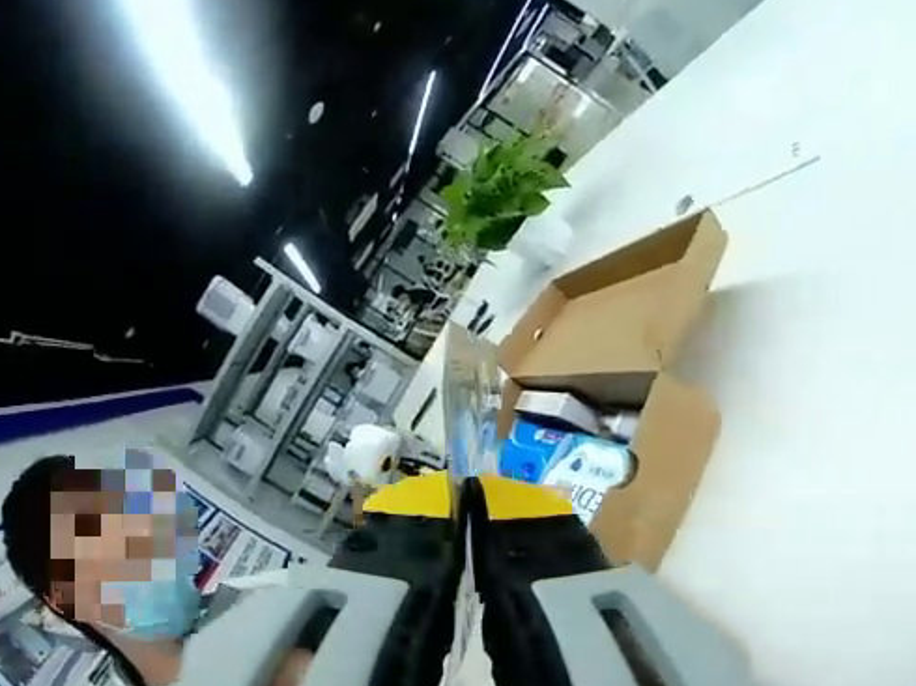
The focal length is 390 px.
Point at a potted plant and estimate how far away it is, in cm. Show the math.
Location: (507, 182)
Endpoints: (473, 163), (524, 219)
Size in the image = √((524 - 473)² + (219 - 163)²) = 76 px
Physical size ≈ 16.2 cm
Distance from the camera = focal length × physical size / size in the image = 390 × 16.2 / 76 = 83.1 cm
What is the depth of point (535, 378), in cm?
44.6
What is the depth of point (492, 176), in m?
0.780
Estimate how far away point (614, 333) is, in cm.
37.4
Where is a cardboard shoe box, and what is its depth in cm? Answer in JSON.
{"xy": [599, 337], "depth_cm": 40.0}
